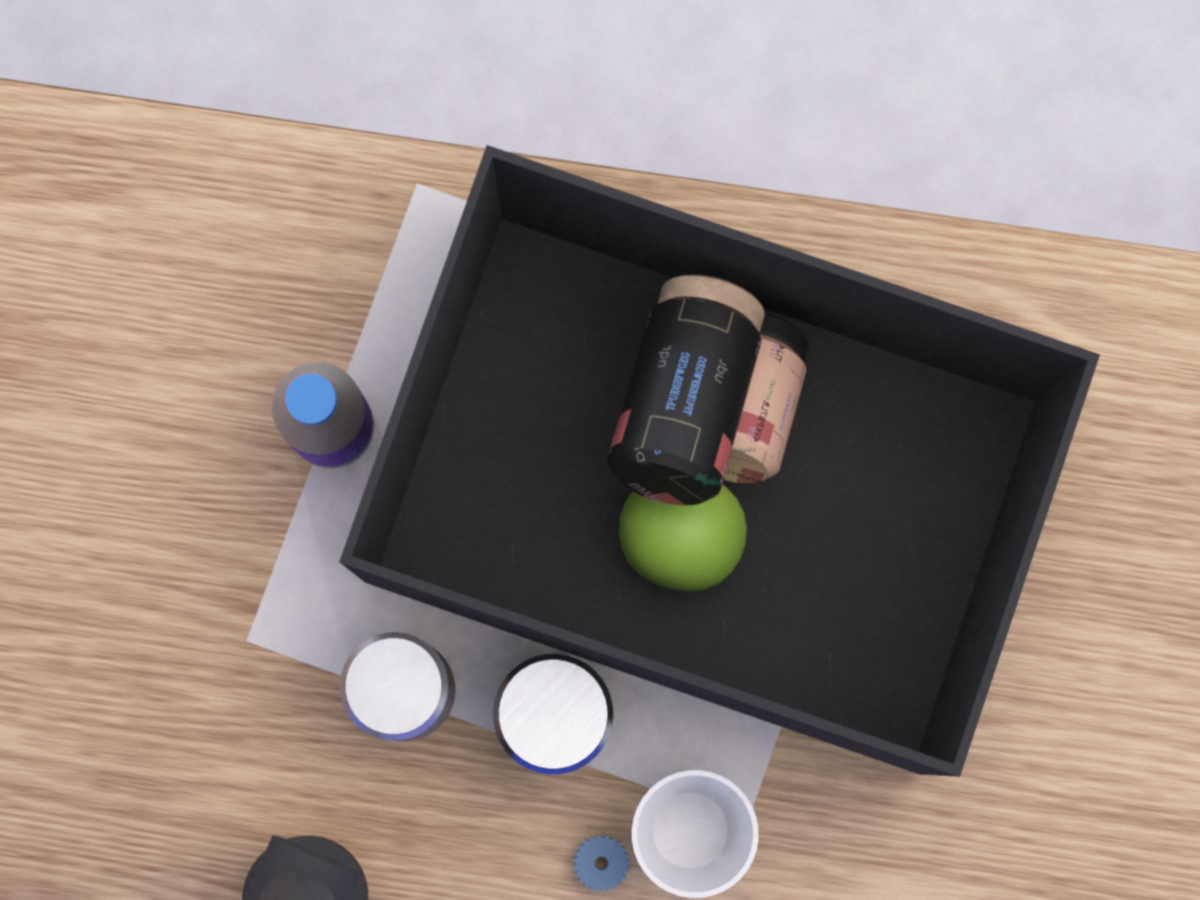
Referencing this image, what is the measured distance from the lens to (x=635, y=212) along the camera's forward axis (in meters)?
1.880

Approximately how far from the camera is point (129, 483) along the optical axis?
206.2 cm

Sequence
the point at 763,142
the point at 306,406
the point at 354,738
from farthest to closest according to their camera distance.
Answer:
the point at 763,142 > the point at 354,738 > the point at 306,406

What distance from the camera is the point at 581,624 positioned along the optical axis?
2.050m

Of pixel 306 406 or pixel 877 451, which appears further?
pixel 877 451

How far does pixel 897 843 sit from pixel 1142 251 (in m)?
0.420

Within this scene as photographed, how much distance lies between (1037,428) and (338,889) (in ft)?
1.716

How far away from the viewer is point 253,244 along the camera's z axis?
6.816 feet

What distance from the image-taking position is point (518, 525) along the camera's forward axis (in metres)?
2.056

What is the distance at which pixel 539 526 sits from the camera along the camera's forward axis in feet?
6.746

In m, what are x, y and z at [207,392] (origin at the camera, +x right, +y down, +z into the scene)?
(-0.256, -0.038, 2.068)

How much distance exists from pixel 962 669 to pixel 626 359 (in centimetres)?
30.6

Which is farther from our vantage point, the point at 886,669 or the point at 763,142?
the point at 763,142

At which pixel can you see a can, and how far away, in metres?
(553,714), 1.938 metres

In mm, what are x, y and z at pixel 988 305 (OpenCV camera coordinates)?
(255, -95, 2076)

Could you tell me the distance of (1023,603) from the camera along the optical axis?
205.7 cm

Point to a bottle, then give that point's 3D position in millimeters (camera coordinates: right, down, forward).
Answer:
[323,415], at (-167, -21, 1906)

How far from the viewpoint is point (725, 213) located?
208.1cm

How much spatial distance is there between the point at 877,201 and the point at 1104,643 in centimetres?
73.3
